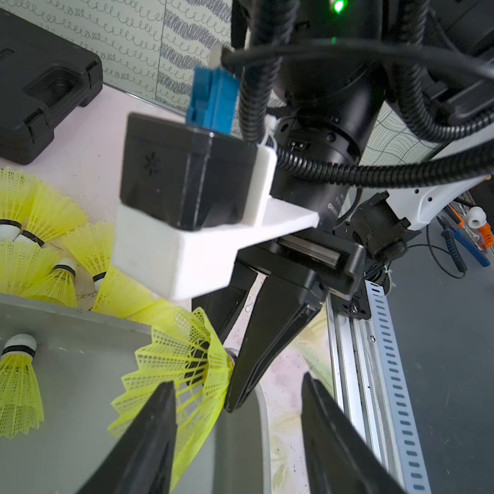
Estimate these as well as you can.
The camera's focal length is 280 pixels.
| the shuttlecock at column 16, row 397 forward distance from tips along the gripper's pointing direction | 8.6 cm |
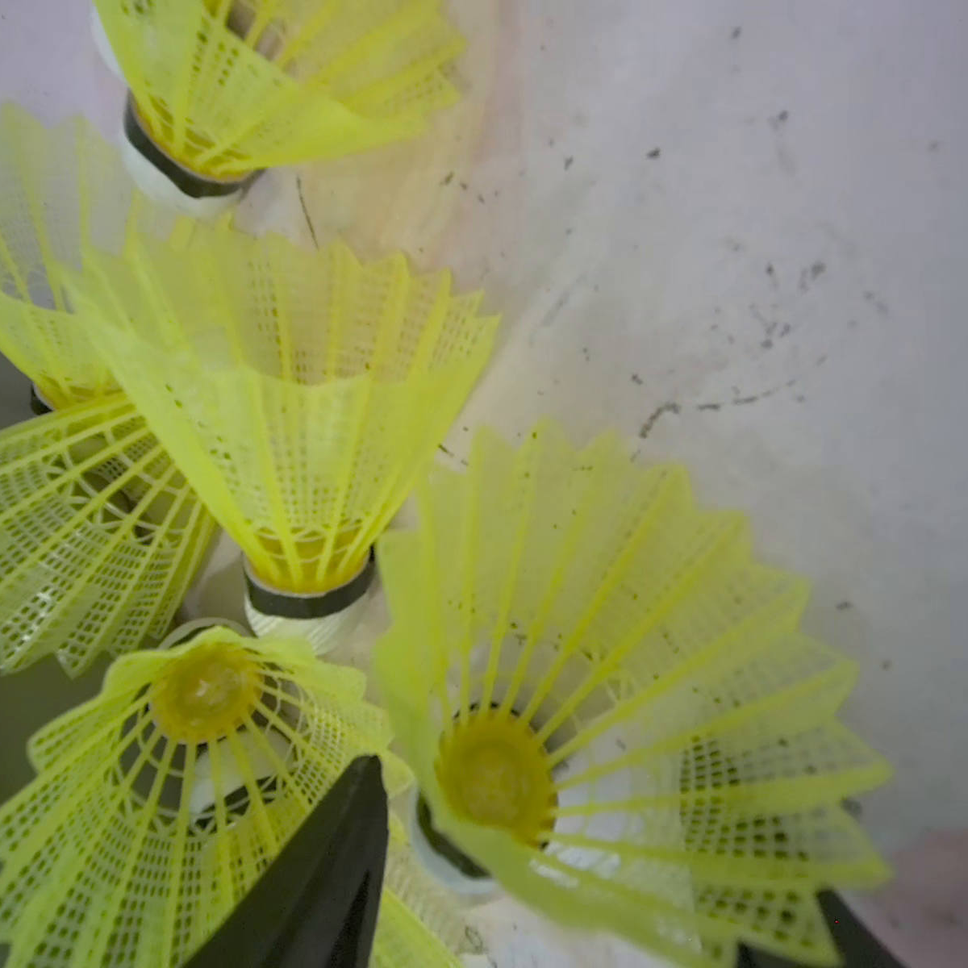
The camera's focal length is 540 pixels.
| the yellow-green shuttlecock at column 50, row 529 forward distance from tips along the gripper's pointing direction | 3.2 cm |
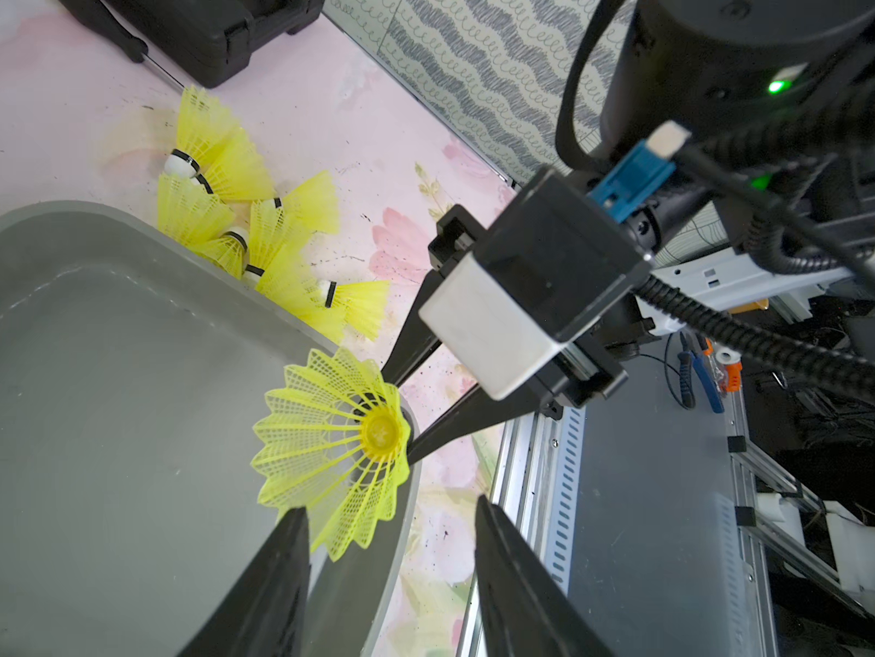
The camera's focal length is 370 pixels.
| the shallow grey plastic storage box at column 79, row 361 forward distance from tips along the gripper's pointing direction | 17.2 cm |
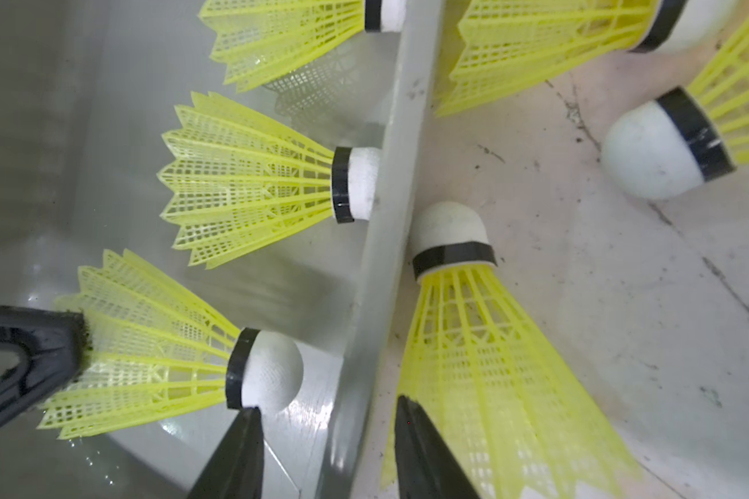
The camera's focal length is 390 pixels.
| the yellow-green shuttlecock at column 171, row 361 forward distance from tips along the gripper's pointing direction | 2.9 cm |
